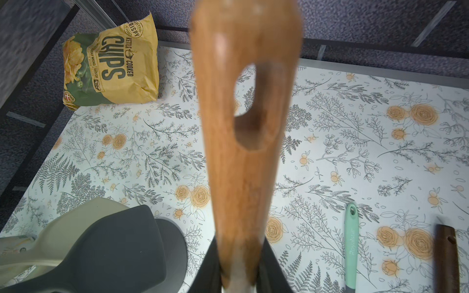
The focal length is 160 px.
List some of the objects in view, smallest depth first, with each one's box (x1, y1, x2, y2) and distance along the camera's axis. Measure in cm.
- beige spatula: [0, 198, 128, 284]; 16.6 cm
- dark gray spatula: [0, 205, 166, 293]; 19.2 cm
- mint green handle utensil: [344, 202, 359, 293]; 25.2 cm
- yellow chips bag: [63, 14, 159, 111]; 38.2 cm

